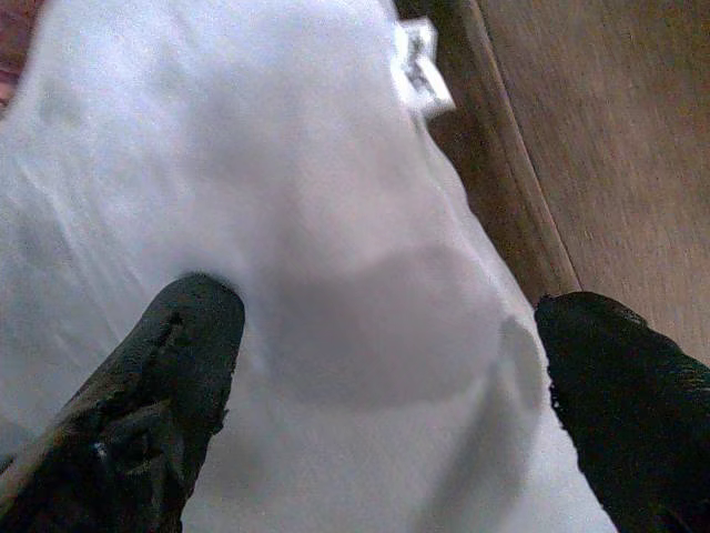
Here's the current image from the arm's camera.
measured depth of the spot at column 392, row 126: 0.10 m.
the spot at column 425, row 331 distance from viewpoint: 0.11 m.
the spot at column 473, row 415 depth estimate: 0.12 m.
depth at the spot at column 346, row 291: 0.11 m.
